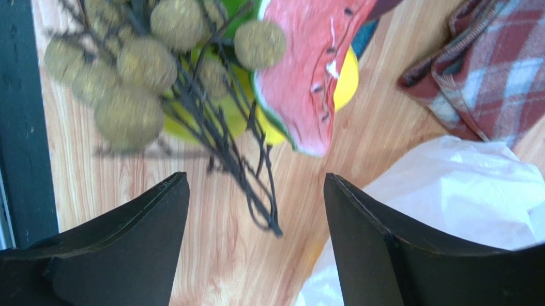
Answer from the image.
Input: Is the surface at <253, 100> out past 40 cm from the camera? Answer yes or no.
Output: no
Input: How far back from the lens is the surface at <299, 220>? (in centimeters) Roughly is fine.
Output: approx. 39 cm
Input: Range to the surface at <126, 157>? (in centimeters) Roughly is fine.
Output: approx. 27 cm
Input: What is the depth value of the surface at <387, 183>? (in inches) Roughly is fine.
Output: approx. 13 in
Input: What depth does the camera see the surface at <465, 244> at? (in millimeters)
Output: approx. 74 mm
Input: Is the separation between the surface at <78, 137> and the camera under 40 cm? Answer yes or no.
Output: yes
